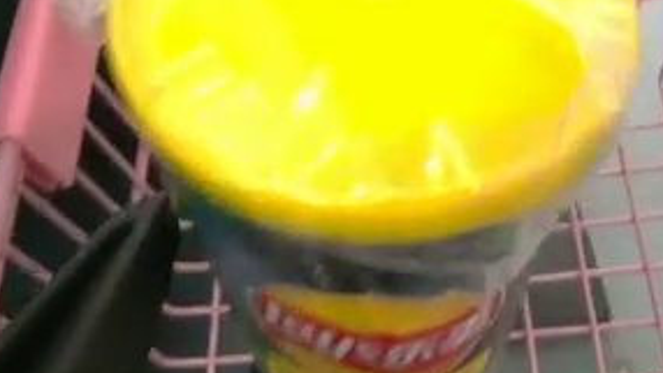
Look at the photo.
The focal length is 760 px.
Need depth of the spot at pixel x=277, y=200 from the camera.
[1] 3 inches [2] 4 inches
2

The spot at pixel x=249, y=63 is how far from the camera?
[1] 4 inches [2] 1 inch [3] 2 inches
1

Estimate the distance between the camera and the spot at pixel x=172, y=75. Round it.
4 inches

